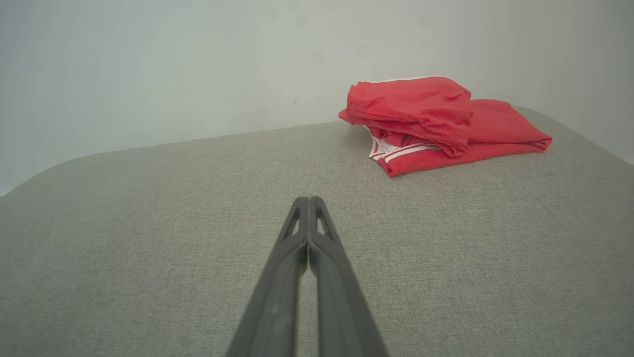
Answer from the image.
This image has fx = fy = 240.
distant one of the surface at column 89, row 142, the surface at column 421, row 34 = The surface at column 89, row 142
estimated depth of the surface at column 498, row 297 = 6.3 inches
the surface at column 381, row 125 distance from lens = 11.2 inches
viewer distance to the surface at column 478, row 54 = 18.9 inches
